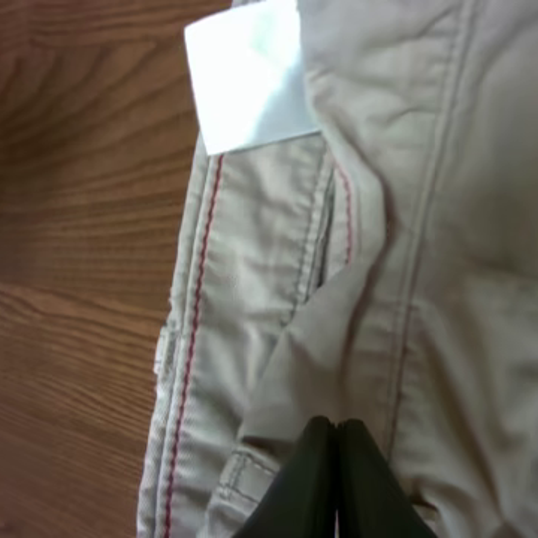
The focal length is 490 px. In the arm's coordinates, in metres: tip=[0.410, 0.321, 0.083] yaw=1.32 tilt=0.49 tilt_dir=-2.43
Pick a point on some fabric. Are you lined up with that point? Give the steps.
Fabric: at (496, 274)
Where the gripper would land: (428, 334)
Gap right in the picture ≈ 0.021 m
Gap up in the picture ≈ 0.023 m
Picture right, in the arm's axes = (cos(yaw), sin(yaw)) = (cos(1.32), sin(1.32)) = (0.248, 0.969)
Picture up, in the arm's axes = (-sin(yaw), cos(yaw)) = (-0.969, 0.248)
Move = gap right * picture right + gap up * picture up = 0.021 * (0.248, 0.969) + 0.023 * (-0.969, 0.248) = (-0.017, 0.026) m
New position = tip + move = (0.410, 0.321) + (-0.017, 0.026) = (0.393, 0.347) m
Length of the move = sqrt((-0.017)^2 + 0.026^2) = 0.031 m
Lined up (within 0.02 m)? 0.031 >= 0.02, so no
